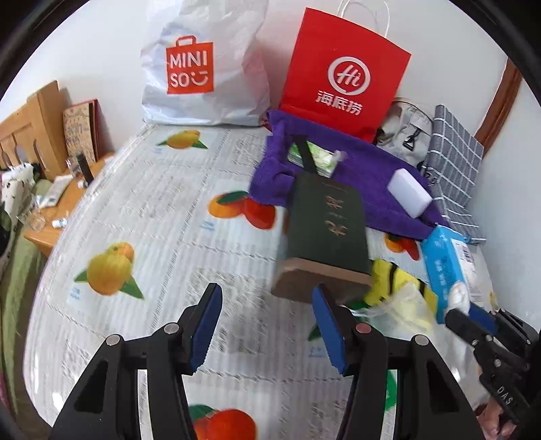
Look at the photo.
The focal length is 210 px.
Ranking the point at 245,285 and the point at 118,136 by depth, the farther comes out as the point at 118,136.
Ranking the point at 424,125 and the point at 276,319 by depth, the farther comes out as the point at 424,125.
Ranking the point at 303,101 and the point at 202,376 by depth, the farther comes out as the point at 303,101.
